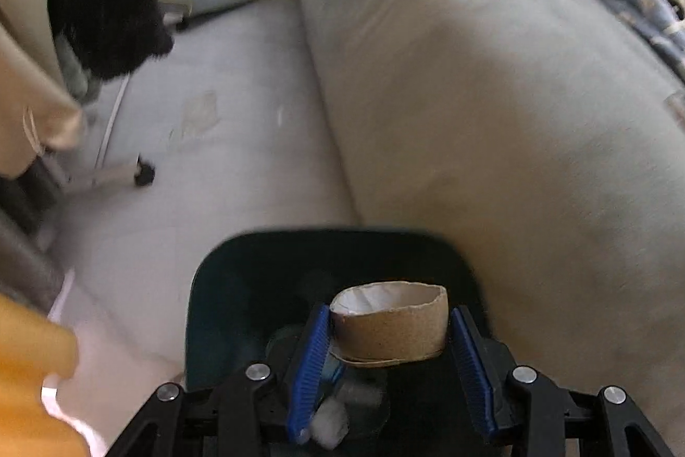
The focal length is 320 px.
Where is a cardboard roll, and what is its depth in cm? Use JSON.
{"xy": [391, 326], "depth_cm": 9.8}
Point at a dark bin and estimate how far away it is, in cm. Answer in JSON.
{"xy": [210, 303], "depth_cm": 20.9}
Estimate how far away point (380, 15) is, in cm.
33.1
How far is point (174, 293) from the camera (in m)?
0.434
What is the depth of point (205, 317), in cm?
20.3
